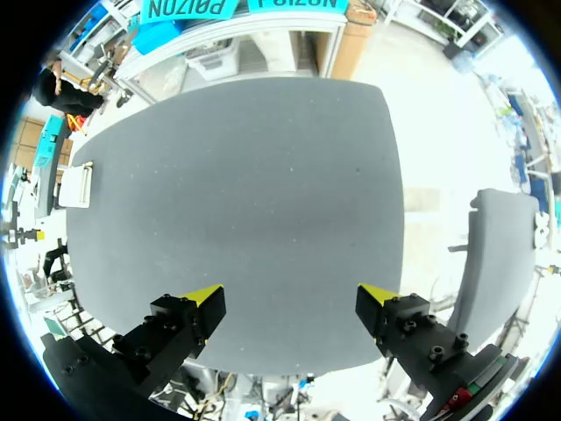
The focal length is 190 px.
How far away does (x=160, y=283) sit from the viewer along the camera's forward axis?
0.328 metres

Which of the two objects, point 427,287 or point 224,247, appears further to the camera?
point 427,287

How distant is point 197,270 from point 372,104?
0.513 metres

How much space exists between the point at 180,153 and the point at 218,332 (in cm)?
39.6

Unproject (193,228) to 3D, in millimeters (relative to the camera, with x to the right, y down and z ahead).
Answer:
(-190, 20, 328)

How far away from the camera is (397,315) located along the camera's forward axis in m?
0.062

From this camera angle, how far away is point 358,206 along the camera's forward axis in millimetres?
328

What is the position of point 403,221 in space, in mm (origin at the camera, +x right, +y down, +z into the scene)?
(229, 7, 328)

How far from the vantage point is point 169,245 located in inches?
12.91

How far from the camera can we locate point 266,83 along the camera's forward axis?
329 millimetres

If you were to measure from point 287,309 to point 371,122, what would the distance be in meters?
0.415

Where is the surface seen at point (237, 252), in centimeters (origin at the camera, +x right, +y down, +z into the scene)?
(-9.8, 6.2, 32.7)

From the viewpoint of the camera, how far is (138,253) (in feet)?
1.077

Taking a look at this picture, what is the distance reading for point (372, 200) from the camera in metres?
0.328

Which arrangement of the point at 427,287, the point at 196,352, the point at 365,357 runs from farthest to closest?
the point at 427,287 → the point at 365,357 → the point at 196,352

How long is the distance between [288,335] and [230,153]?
381 millimetres

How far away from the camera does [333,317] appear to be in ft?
1.069

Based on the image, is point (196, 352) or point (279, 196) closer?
point (196, 352)

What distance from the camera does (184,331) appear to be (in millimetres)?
62

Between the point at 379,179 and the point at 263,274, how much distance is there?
28.6 cm

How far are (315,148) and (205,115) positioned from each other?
0.249 metres

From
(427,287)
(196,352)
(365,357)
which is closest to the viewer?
(196,352)

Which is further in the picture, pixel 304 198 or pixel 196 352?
pixel 304 198
